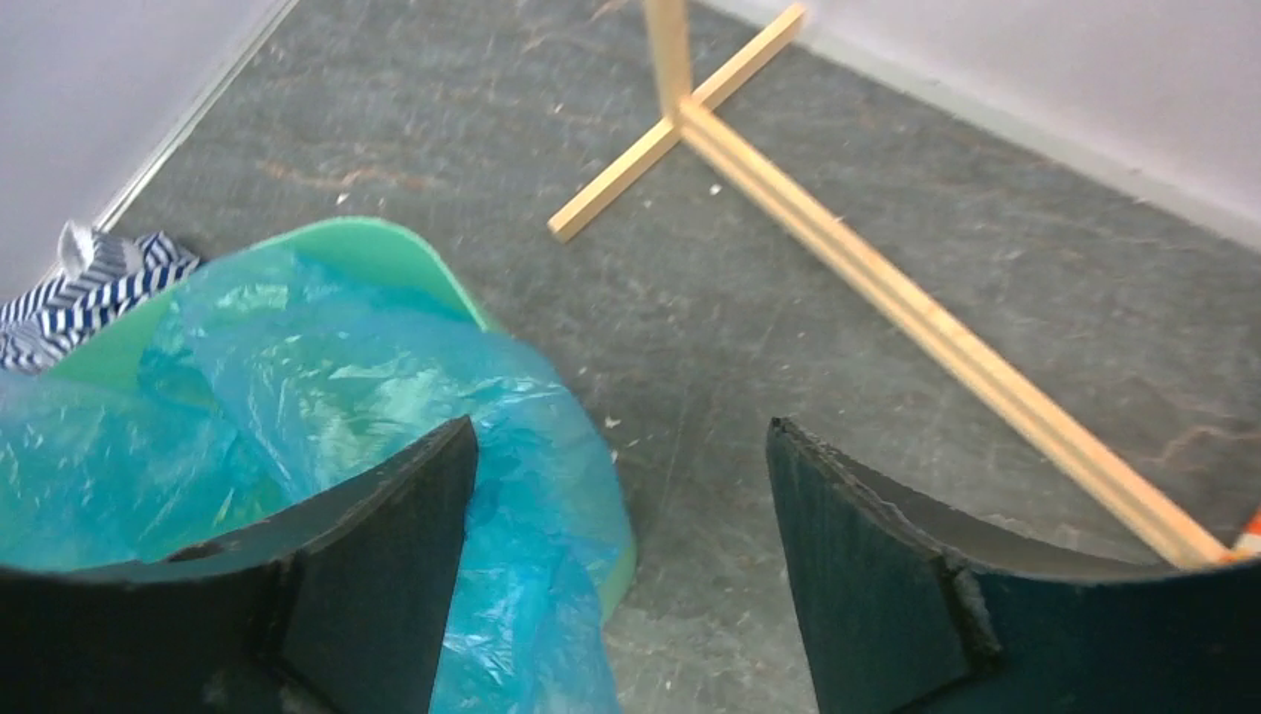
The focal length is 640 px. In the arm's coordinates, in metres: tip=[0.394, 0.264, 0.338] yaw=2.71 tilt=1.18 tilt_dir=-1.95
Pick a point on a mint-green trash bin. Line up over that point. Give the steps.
Mint-green trash bin: at (372, 247)
Spot straight below the gripper: (684, 509)
Error right in the picture ≈ -0.109 m
Error up in the picture ≈ 0.089 m
Picture right, in the arm's axes = (cos(yaw), sin(yaw)) = (cos(2.71), sin(2.71)) = (-0.908, 0.418)
Picture up, in the arm's axes = (-sin(yaw), cos(yaw)) = (-0.418, -0.908)
Move = error right × picture right + error up × picture up = -0.109 × (-0.908, 0.418) + 0.089 × (-0.418, -0.908) = (0.062, -0.126) m
New position = tip + move = (0.394, 0.264) + (0.062, -0.126) = (0.456, 0.138) m
Length of the move = √(0.062² + (-0.126)²) = 0.140 m
Lined up before the move (within 0.02 m)? 0.140 ≥ 0.02, so no
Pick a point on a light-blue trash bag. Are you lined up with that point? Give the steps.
Light-blue trash bag: at (342, 387)
Spot straight below the gripper: (684, 509)
Error right in the picture ≈ -0.095 m
Error up in the picture ≈ 0.024 m
Picture right, in the arm's axes = (cos(yaw), sin(yaw)) = (cos(2.71), sin(2.71)) = (-0.908, 0.418)
Picture up, in the arm's axes = (-sin(yaw), cos(yaw)) = (-0.418, -0.908)
Move = error right × picture right + error up × picture up = -0.095 × (-0.908, 0.418) + 0.024 × (-0.418, -0.908) = (0.076, -0.062) m
New position = tip + move = (0.394, 0.264) + (0.076, -0.062) = (0.470, 0.202) m
Length of the move = √(0.076² + (-0.062)²) = 0.098 m
Lined up (within 0.02 m)? 0.098 ≥ 0.02, so no
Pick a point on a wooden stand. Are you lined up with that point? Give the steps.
Wooden stand: at (833, 223)
Spot straight below the gripper: (684, 509)
Error right in the picture ≈ 0.112 m
Error up in the picture ≈ 0.190 m
Picture right, in the arm's axes = (cos(yaw), sin(yaw)) = (cos(2.71), sin(2.71)) = (-0.908, 0.418)
Picture up, in the arm's axes = (-sin(yaw), cos(yaw)) = (-0.418, -0.908)
Move = error right × picture right + error up × picture up = 0.112 × (-0.908, 0.418) + 0.190 × (-0.418, -0.908) = (-0.181, -0.126) m
New position = tip + move = (0.394, 0.264) + (-0.181, -0.126) = (0.213, 0.138) m
Length of the move = √((-0.181)² + (-0.126)²) = 0.221 m
Lined up (within 0.02 m)? 0.221 ≥ 0.02, so no
